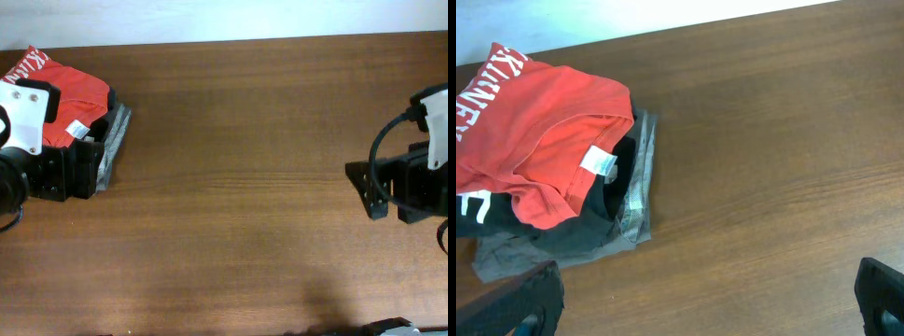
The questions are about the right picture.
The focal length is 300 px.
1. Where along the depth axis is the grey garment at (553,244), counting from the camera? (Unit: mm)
The grey garment at (553,244) sits about 385mm away.
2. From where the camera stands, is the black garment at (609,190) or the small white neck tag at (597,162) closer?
The closer one is the small white neck tag.
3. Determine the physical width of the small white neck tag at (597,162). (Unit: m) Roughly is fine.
About 0.04m.
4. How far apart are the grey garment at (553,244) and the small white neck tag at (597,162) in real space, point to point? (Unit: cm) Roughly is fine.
About 12cm.
